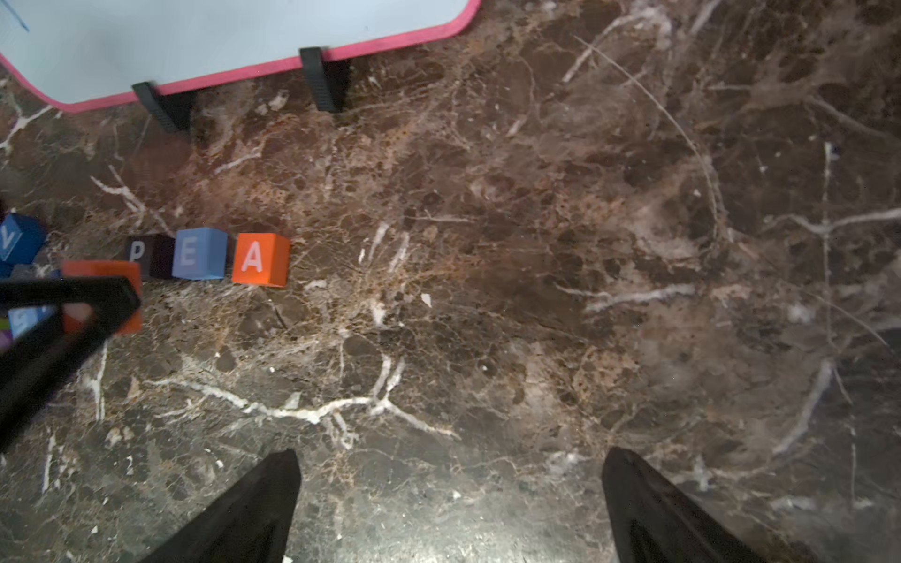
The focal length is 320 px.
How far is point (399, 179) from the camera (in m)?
0.195
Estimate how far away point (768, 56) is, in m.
0.151
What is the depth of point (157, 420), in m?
0.221
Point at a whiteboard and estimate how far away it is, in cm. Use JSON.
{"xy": [80, 49], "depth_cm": 21.3}
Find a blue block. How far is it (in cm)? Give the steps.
Location: (198, 262)
Endpoints: (197, 279), (202, 228)
Size in pixels = √((202 - 197)² + (279 - 228)²) = 51 px
Physical size ≈ 3.2 cm
Depth = focal length × physical size / size in pixels = 320 × 3.2 / 51 = 20.1 cm
